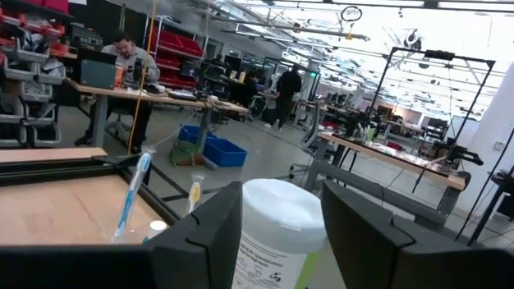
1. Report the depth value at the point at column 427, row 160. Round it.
About 2.6 m
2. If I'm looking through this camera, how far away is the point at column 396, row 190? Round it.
About 2.5 m
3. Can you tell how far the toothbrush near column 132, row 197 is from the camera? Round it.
About 0.4 m
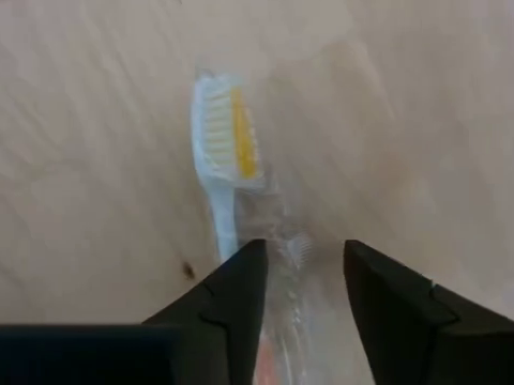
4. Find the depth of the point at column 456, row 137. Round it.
About 0.1 m
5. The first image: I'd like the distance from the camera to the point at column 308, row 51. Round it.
About 5.0 m
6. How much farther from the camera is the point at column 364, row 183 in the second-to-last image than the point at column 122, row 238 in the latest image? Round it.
2.4 m
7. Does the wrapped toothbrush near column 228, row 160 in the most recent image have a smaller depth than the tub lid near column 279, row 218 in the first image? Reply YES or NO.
YES
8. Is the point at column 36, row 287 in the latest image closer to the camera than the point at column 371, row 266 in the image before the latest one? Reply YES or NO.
NO
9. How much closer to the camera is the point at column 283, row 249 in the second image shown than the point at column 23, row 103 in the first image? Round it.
1.6 m
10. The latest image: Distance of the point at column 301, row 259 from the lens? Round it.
About 0.1 m
